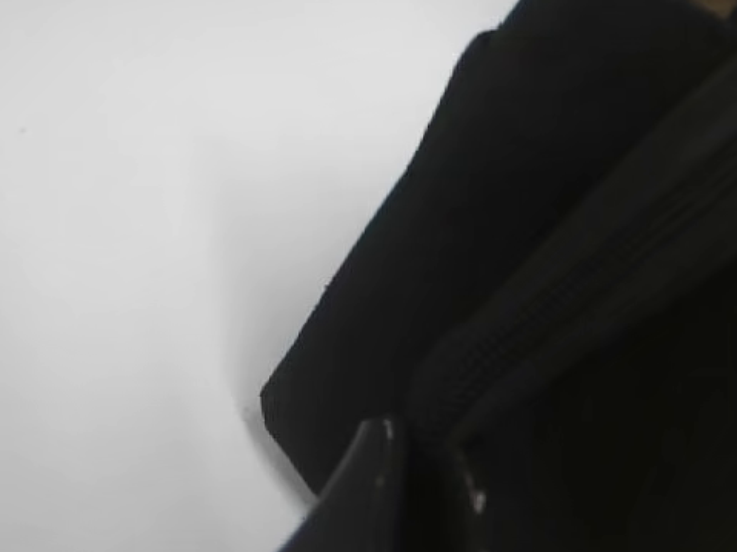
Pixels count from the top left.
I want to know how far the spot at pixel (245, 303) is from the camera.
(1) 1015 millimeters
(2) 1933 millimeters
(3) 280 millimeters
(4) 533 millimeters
3

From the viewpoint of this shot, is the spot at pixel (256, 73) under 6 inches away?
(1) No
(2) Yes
1

